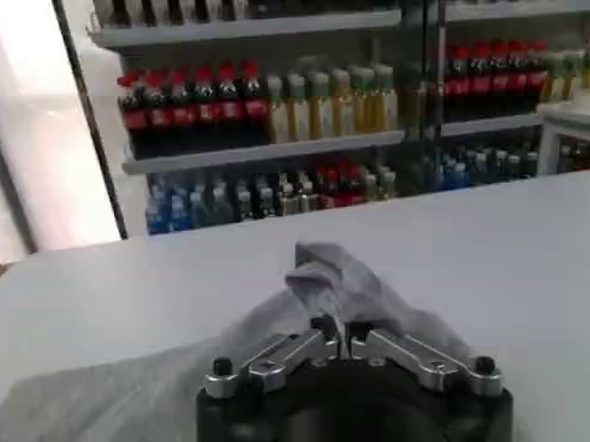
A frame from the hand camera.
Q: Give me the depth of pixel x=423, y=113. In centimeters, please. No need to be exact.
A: 121 centimeters.
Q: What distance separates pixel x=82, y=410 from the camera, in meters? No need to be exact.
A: 0.26 meters.
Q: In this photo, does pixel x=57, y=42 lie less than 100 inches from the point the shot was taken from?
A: Yep.
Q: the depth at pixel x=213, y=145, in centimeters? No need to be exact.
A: 126 centimeters.
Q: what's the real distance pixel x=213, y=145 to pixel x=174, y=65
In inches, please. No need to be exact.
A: 17 inches.
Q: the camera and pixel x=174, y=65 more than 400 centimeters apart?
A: Nope.
